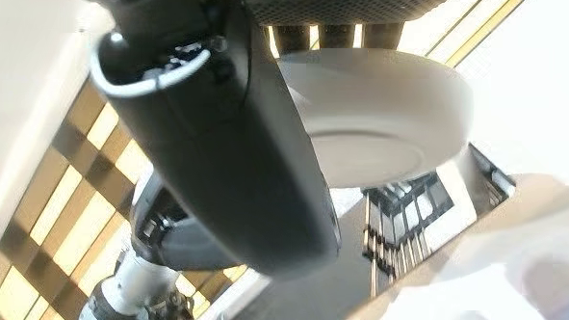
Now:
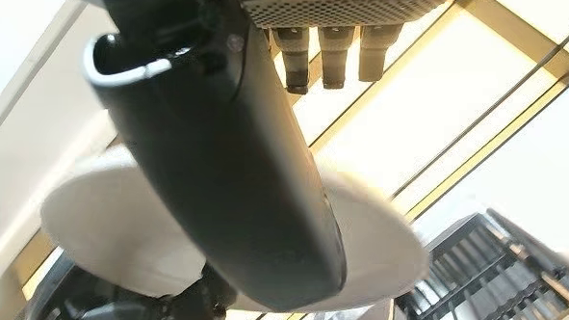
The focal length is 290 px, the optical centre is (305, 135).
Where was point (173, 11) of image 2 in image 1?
on the gripper
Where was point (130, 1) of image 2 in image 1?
on the gripper
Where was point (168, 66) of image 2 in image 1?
moved
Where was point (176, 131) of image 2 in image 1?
on the gripper
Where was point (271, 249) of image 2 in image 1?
on the gripper
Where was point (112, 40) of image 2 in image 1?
on the gripper
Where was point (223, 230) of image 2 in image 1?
on the gripper
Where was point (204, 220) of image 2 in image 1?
on the gripper
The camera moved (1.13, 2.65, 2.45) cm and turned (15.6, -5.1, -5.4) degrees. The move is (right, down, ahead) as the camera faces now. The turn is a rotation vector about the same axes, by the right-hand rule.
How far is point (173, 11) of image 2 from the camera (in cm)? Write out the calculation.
In image 1: it moves with the camera, so can't triangulate
Depth ≈ 5.1 cm
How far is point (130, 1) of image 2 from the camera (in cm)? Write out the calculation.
In image 1: it moves with the camera, so can't triangulate
Depth ≈ 5.2 cm
